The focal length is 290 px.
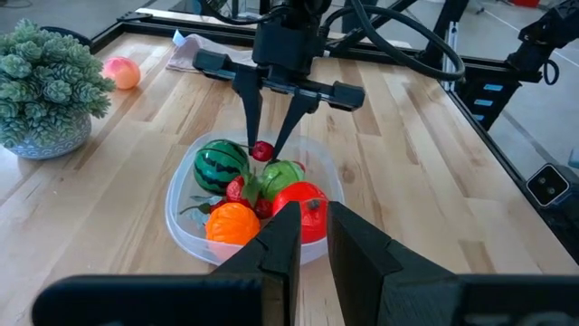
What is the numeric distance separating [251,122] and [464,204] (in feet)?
0.967

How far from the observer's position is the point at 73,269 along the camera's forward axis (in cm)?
26.4

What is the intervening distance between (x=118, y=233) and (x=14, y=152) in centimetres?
16.3

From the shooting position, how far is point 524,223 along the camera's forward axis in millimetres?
365

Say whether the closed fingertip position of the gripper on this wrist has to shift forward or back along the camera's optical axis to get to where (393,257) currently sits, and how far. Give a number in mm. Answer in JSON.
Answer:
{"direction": "back", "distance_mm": 44}

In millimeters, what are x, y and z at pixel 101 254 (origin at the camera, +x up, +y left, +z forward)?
(-85, 182, 277)

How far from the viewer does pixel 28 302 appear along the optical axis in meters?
0.240

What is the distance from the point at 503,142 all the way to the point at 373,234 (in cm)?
258.2

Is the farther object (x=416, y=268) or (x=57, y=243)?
(x=57, y=243)

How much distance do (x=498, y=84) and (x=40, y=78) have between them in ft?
2.933

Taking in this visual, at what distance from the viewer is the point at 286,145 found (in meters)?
0.411

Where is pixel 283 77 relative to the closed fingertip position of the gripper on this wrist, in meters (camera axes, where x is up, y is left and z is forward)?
(0.105, 0.018, 0.174)

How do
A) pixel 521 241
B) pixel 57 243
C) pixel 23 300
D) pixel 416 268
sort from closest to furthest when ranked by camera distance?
pixel 416 268, pixel 23 300, pixel 57 243, pixel 521 241

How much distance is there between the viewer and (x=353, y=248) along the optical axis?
0.075 meters

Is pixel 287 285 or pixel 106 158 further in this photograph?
pixel 106 158

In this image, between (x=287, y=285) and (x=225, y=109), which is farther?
(x=225, y=109)

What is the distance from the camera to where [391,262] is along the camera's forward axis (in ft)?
0.208

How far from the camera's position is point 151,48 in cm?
64.4

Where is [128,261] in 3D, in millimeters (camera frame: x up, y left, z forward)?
(-90, 155, 276)

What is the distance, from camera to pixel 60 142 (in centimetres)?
33.3

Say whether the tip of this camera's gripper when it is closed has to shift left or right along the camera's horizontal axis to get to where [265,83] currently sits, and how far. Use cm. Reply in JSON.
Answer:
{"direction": "left", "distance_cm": 3.6}

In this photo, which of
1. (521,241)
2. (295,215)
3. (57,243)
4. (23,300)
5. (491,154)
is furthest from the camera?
(491,154)

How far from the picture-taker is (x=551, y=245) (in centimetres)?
34.2

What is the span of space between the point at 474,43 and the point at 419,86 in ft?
10.499

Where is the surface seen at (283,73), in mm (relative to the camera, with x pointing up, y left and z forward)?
(89, 8, 283)

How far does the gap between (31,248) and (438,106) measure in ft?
2.137

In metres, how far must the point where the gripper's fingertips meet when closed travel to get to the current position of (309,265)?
0.199
